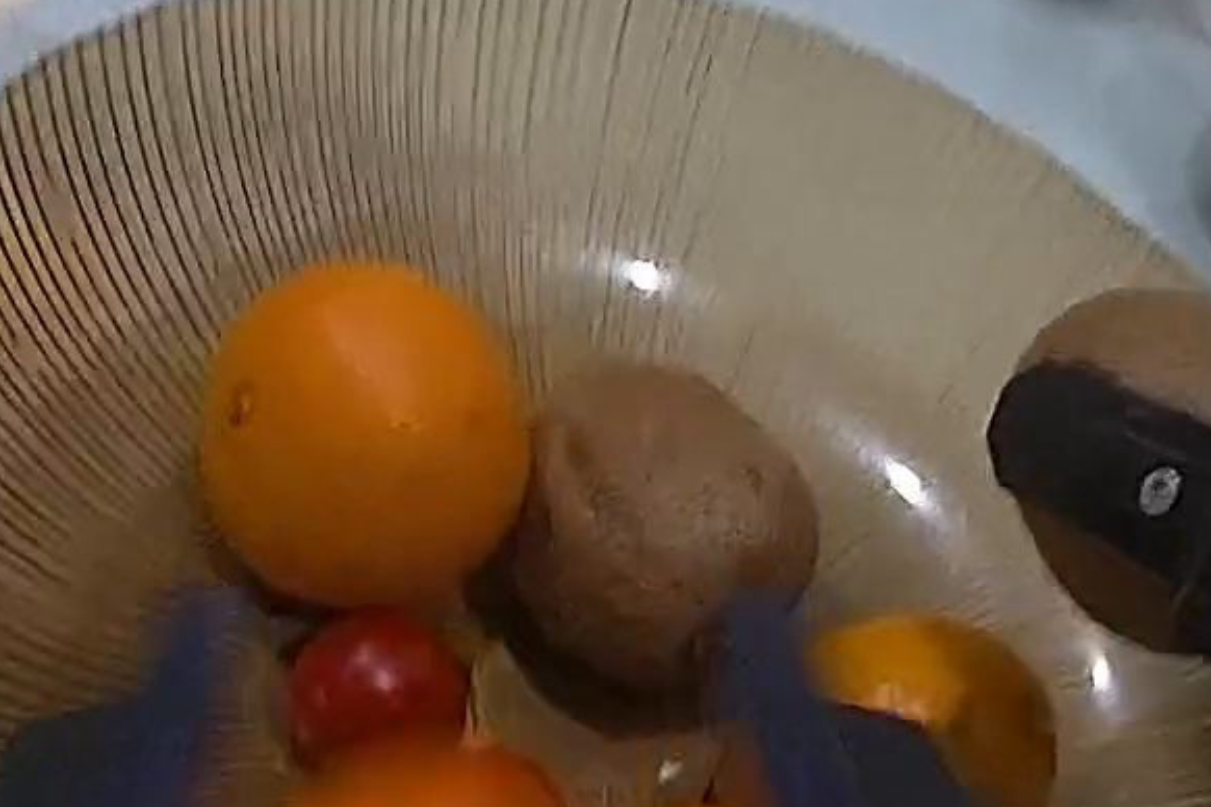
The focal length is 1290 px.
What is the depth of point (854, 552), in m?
0.26
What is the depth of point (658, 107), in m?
0.28
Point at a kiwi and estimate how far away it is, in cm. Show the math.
Location: (660, 496)
Endpoints: (529, 614), (754, 423)
Size in pixels = sqrt((754 - 529)**2 + (614 - 423)**2) = 295 px
True size ~ 5.1 cm
Distance = focal length * true size / size in pixels = 1290 * 5.1 / 295 = 22.3 cm
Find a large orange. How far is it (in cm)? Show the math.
Location: (361, 458)
Endpoints: (364, 261), (364, 606)
Size in pixels = 606 - 261 = 345 px
True size ~ 5.6 cm
Distance = focal length * true size / size in pixels = 1290 * 5.6 / 345 = 20.9 cm
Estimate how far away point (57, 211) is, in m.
0.21
